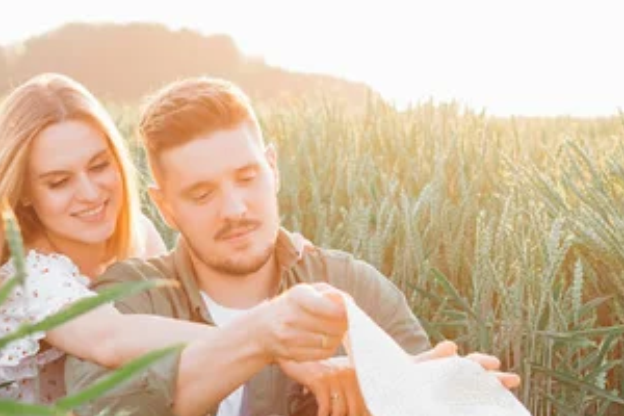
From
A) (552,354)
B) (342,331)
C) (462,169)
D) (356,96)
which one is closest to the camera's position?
(342,331)

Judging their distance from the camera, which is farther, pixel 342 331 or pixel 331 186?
pixel 331 186

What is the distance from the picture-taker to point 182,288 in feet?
9.12

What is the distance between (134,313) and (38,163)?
66 cm

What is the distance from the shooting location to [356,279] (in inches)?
111

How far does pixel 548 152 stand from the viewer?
490cm

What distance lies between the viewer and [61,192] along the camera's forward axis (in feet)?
9.85

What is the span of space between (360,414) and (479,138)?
2.72 meters

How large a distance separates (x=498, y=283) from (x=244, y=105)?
2.93ft

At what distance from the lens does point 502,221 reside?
272 cm

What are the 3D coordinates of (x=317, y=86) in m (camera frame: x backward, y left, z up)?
(-7.27, -0.03, 0.89)

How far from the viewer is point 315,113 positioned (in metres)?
5.65

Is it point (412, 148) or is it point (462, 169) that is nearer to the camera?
point (462, 169)

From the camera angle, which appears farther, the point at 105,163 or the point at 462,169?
the point at 462,169

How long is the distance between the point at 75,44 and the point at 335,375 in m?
18.8

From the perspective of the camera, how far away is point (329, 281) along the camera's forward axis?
2834mm

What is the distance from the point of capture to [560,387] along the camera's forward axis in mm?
2696

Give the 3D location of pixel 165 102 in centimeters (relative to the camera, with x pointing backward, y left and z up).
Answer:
(-280, 42, 30)

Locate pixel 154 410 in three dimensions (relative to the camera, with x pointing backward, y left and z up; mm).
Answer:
(-2103, 345, -446)

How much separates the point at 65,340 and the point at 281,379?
0.62m

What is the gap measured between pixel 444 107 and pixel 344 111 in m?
0.59

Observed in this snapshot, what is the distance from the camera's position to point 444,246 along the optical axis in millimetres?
3560

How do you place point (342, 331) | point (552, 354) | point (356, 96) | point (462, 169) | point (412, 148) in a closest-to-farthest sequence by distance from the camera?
point (342, 331)
point (552, 354)
point (462, 169)
point (412, 148)
point (356, 96)
